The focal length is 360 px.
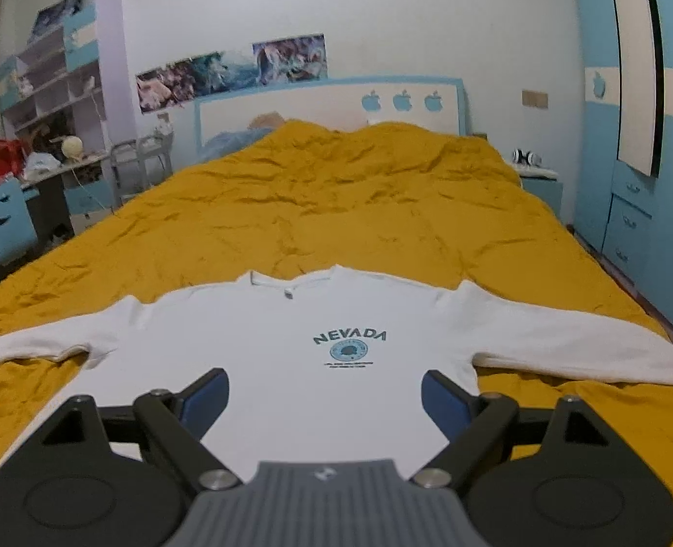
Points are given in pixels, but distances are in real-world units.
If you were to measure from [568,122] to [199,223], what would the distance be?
2.06 m

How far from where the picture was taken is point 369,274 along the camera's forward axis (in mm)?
615

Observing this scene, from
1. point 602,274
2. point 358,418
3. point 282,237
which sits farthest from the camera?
point 282,237

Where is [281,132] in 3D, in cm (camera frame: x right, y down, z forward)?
(-26.0, -67.9, 165.2)

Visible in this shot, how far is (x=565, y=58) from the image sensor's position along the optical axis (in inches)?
61.09

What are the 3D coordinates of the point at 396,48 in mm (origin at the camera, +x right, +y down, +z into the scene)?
(338, -1258, 1754)

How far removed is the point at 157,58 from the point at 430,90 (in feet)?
5.79

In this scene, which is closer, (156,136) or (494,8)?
(494,8)

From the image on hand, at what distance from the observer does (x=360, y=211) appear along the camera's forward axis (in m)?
0.98

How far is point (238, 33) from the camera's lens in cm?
182.1

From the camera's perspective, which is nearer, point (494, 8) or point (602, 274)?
point (602, 274)

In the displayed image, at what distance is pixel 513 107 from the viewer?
5.803 ft

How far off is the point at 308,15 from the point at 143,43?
3.824 feet

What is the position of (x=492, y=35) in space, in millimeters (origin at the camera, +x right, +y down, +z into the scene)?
(876, -1347, 1604)

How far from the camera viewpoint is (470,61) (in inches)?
67.11

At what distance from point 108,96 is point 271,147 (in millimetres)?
1354

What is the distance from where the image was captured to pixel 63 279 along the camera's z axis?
2.415 feet

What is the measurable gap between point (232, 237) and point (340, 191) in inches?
16.91

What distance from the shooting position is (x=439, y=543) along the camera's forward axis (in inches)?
1.63

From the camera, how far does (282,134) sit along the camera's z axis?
1.65m

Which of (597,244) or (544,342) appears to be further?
(597,244)

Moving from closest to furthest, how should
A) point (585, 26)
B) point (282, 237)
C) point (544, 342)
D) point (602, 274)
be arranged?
point (544, 342), point (602, 274), point (282, 237), point (585, 26)

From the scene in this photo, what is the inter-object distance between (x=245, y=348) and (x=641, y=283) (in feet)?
5.75
